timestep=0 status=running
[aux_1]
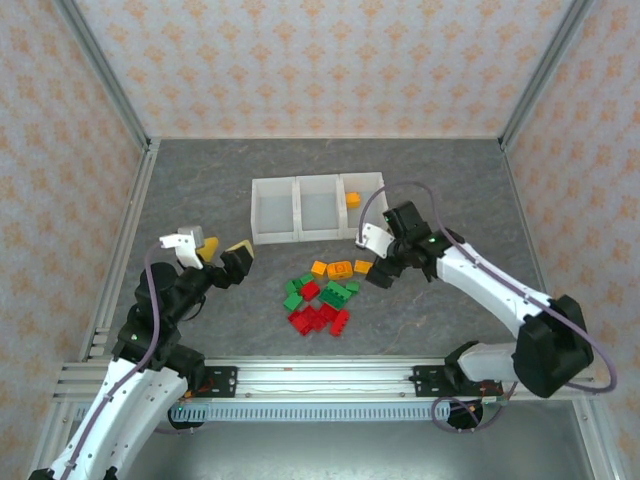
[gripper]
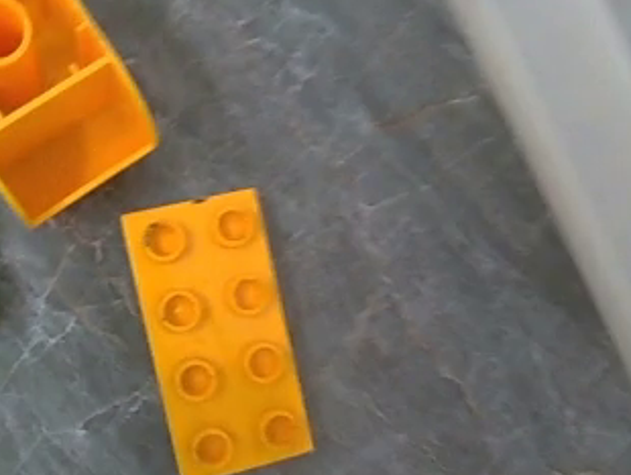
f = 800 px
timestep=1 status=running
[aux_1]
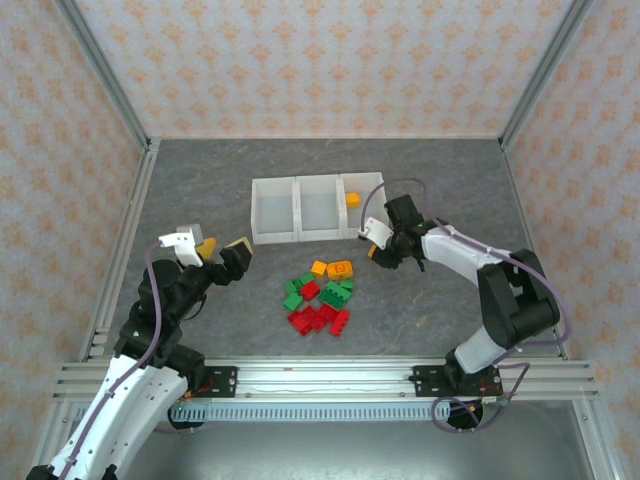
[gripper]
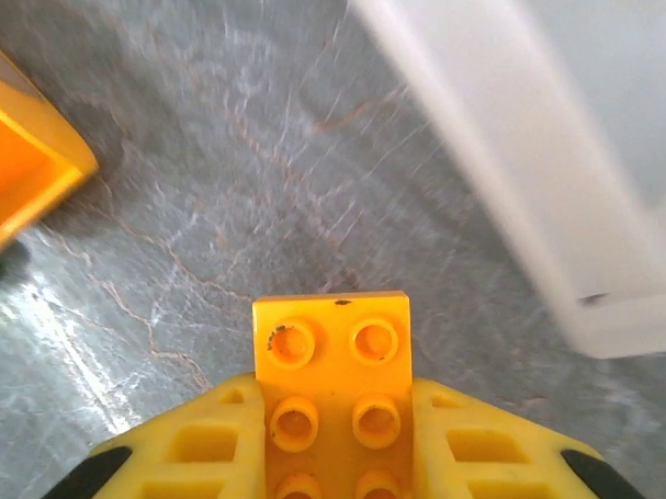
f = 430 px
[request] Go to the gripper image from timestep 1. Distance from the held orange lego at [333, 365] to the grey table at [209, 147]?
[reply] approximately 7.4 centimeters
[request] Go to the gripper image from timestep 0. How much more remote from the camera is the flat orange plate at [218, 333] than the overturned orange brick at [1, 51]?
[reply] approximately 3.0 centimeters
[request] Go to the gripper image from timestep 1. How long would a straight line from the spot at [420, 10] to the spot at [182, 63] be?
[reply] approximately 7.0 centimeters
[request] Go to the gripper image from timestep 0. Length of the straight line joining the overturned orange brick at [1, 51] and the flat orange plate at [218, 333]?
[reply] approximately 7.5 centimeters
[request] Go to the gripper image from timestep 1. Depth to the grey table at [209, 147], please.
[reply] approximately 12.3 centimeters
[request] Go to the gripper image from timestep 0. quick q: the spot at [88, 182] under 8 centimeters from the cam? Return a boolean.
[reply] false
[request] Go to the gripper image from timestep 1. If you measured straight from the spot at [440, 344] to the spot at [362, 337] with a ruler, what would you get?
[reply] approximately 5.7 centimeters
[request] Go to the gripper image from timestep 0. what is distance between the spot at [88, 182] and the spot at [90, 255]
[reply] approximately 2.6 centimeters
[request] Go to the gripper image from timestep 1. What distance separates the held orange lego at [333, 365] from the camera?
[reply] approximately 8.4 centimeters
